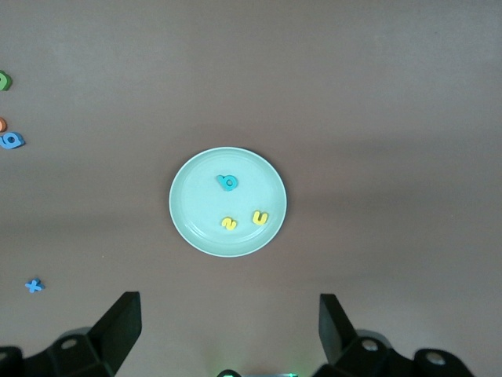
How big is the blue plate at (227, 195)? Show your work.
Actual span ≈ 19.7 cm
Edge pixels: (169, 201), (286, 201)
Apparent span = 286 - 169 = 117 px
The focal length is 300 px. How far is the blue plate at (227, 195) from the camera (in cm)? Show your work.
Distance from the camera = focal length · actual span / apparent span = 300 · 19.7 / 117 = 50.5 cm
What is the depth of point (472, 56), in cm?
46.9
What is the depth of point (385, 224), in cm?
55.4
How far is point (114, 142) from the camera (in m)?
0.501
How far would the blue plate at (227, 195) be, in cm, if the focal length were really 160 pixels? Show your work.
Distance from the camera = focal length · actual span / apparent span = 160 · 19.7 / 117 = 26.9 cm
